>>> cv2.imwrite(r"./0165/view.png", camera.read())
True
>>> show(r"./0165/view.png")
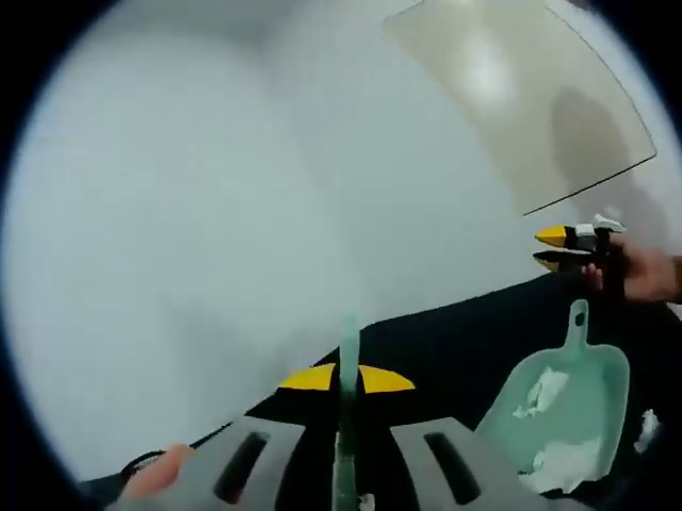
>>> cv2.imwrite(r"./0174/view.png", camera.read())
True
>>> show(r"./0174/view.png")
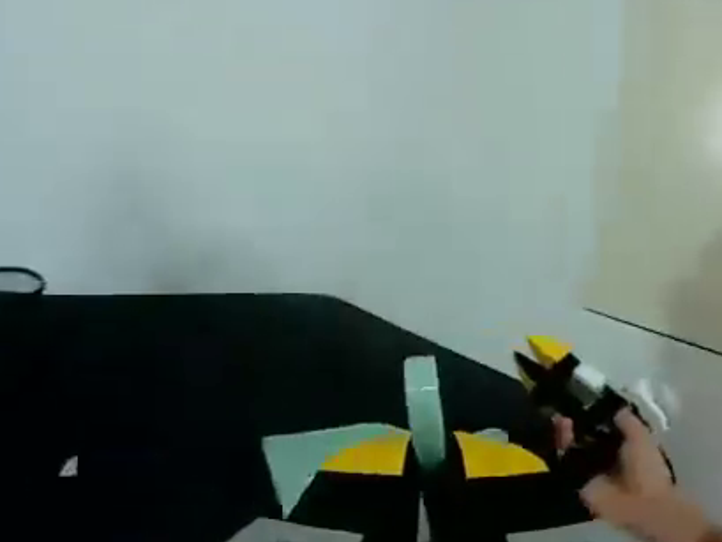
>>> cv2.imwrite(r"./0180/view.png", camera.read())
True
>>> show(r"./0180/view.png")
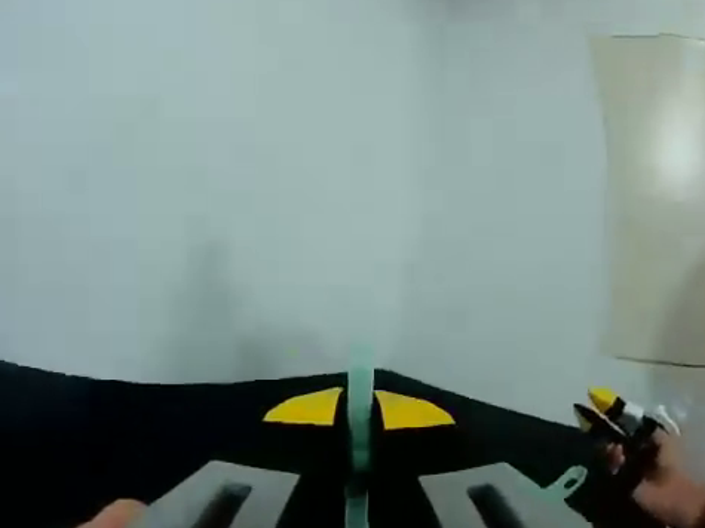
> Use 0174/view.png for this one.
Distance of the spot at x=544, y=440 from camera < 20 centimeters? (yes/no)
no
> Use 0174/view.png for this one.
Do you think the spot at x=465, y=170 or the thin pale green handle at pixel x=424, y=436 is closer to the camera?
That would be the thin pale green handle at pixel x=424, y=436.
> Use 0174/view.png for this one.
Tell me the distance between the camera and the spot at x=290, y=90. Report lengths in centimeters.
Roughly 64.0 centimeters from the viewpoint.
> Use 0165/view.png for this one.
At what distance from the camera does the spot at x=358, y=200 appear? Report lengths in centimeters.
Looks like 64.3 centimeters.
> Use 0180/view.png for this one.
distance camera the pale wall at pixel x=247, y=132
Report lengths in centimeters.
The depth is 49.9 centimeters.
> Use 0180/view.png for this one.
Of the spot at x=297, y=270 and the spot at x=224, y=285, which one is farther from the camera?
The more distant is the spot at x=297, y=270.
